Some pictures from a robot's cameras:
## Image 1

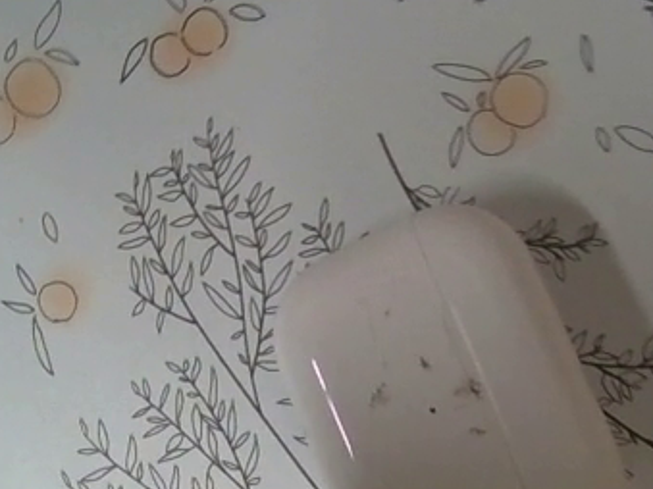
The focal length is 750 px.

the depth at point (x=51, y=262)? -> Maybe 6.0 inches.
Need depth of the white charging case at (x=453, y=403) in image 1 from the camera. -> Looks like 4.2 inches.
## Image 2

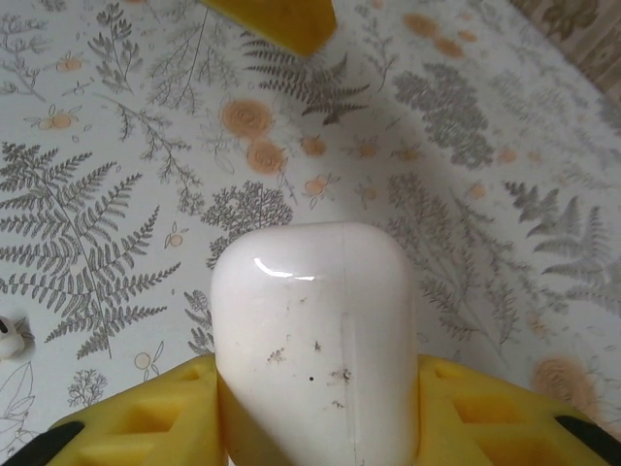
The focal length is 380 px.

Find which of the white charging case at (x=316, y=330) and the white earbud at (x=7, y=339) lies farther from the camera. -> the white earbud
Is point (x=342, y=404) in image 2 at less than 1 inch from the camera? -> No.
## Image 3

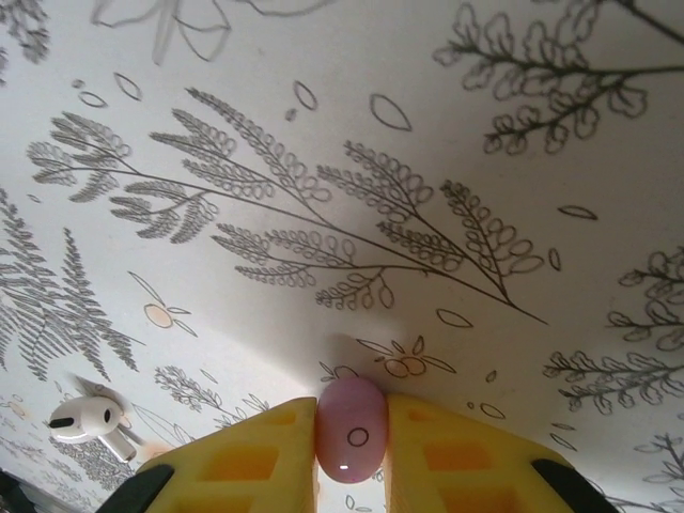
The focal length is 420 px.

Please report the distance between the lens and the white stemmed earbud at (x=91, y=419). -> 5.5 inches from the camera.
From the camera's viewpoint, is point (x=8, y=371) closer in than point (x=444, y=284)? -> No.
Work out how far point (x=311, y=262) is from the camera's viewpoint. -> Approximately 3.1 inches.
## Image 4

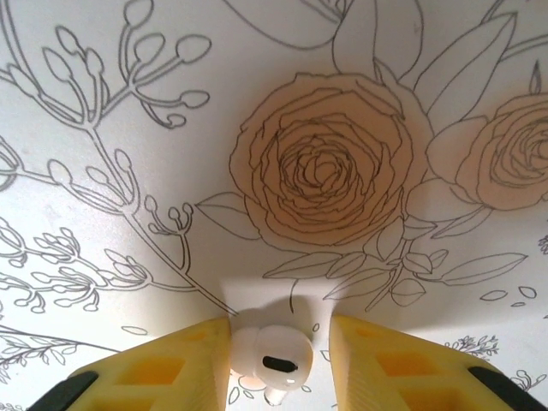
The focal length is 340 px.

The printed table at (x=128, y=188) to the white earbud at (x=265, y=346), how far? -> I get 2.1 inches.
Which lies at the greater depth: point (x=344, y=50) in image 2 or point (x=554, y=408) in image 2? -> Point (x=344, y=50) in image 2, I'd say.
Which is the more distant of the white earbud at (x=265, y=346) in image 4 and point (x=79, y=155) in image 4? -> That's the white earbud at (x=265, y=346) in image 4.
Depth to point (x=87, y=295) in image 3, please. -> Roughly 4.5 inches from the viewpoint.
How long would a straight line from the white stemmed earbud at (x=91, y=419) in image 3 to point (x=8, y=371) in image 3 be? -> Just about 2.4 inches.
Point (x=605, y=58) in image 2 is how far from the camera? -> The camera is 17.0 inches from point (x=605, y=58) in image 2.
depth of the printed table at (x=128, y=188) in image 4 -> Depth: 2.7 inches.
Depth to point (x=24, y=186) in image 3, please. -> I'd estimate 3.9 inches.
